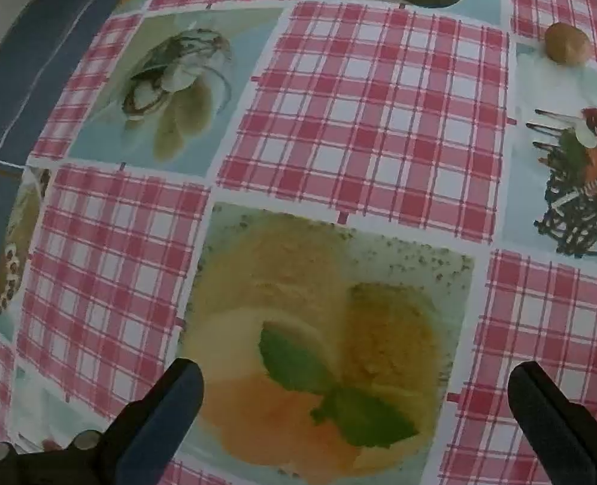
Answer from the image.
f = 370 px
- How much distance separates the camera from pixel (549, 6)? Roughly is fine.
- 6 in
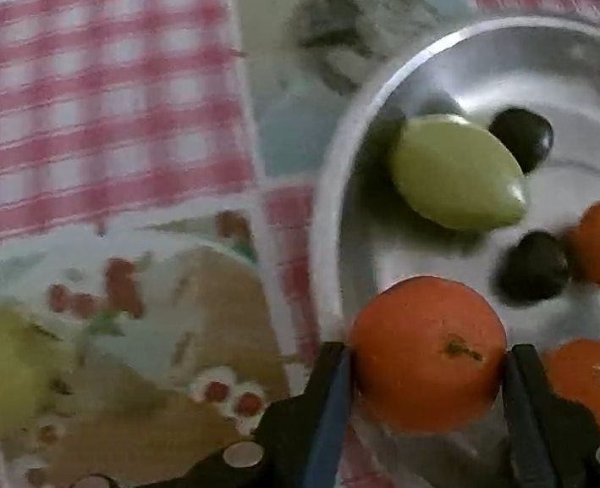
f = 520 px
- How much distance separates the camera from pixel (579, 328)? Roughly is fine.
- 8 in
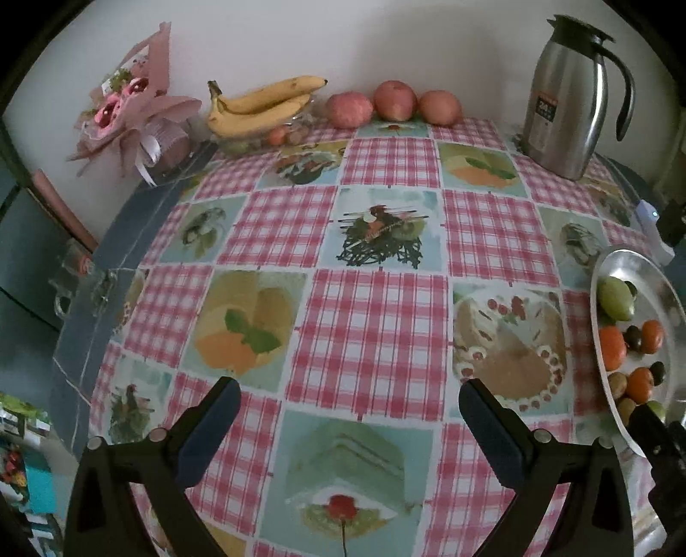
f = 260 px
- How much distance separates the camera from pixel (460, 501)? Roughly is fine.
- 5 in
